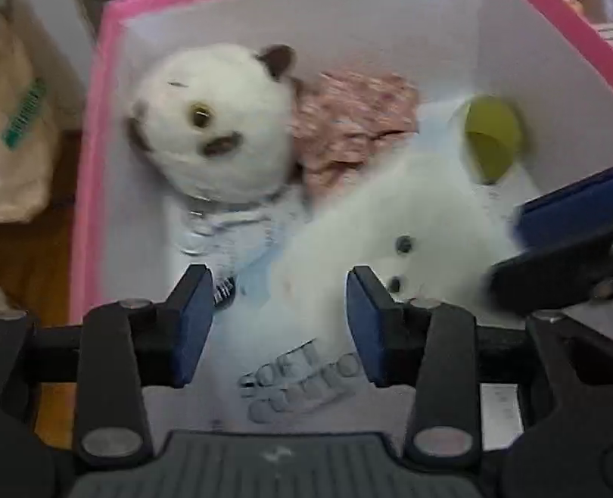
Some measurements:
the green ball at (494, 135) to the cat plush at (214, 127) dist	14.4 centimetres
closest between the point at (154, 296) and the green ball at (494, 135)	the point at (154, 296)
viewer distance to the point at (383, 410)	22.5 centimetres
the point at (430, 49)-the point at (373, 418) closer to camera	the point at (373, 418)
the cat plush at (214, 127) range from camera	23.2 centimetres
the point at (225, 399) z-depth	23.5 centimetres
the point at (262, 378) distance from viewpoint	23.6 centimetres
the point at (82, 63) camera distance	116.2 centimetres
